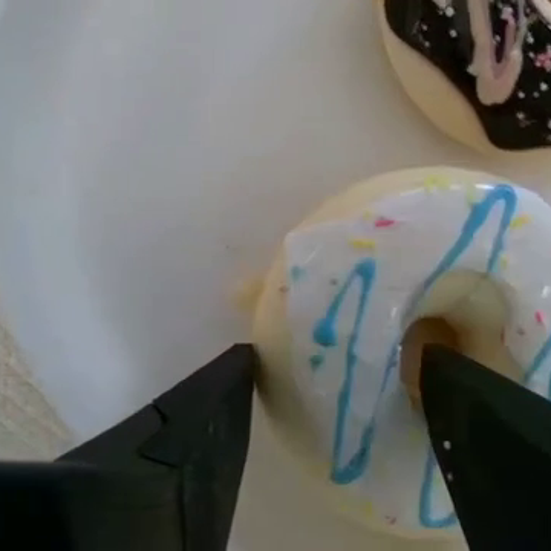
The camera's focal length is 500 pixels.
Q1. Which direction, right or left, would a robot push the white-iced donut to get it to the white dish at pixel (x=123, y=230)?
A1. Left

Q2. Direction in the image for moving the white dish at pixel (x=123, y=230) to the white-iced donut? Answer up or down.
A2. Down

